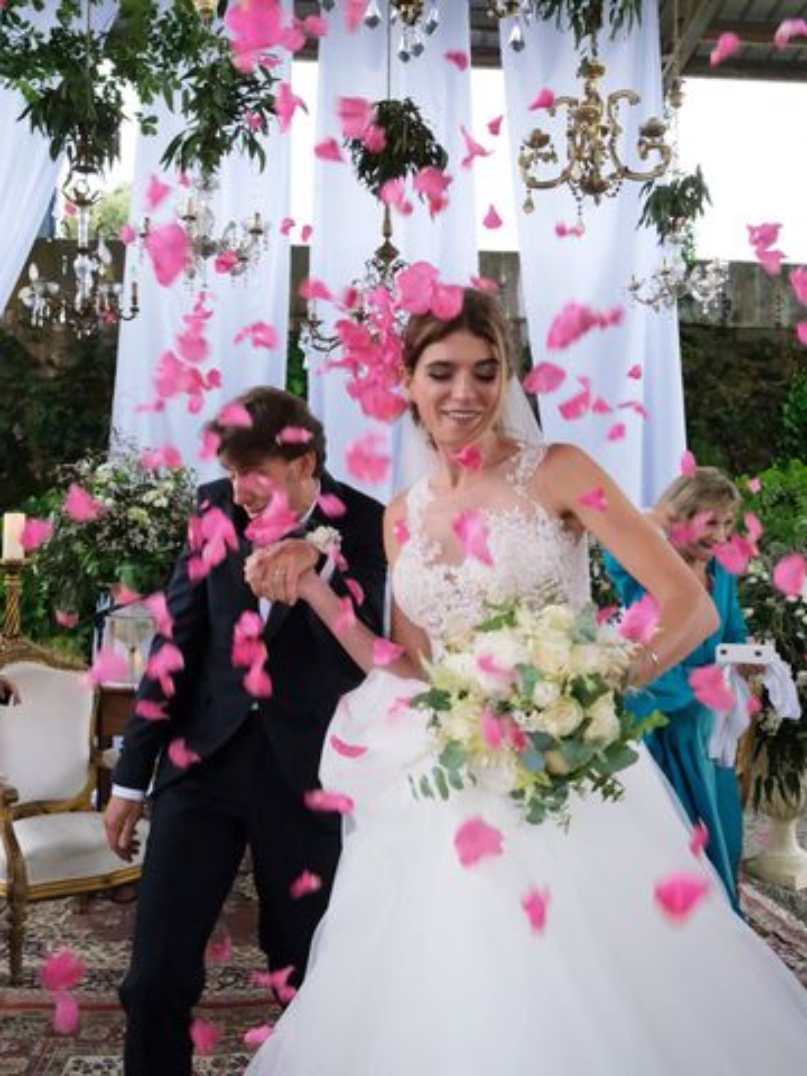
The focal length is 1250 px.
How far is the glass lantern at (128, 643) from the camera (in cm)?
539.1
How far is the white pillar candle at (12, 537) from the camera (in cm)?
477.7
